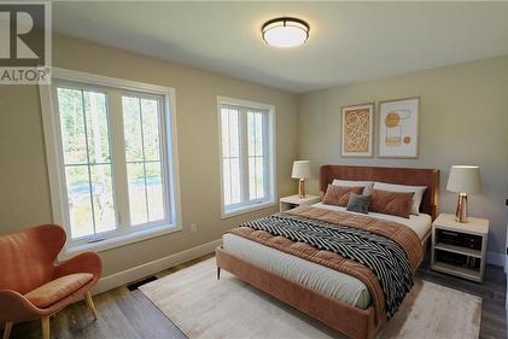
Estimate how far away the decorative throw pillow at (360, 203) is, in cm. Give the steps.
Endpoints: (347, 203), (370, 203)
Actual size ≈ 31.0 cm
Apparent size = 370 - 347 = 23 px
Focal length ≈ 240 px
Distance from the camera = focal length · actual size / apparent size = 240 · 31.0 / 23 = 323.5 cm
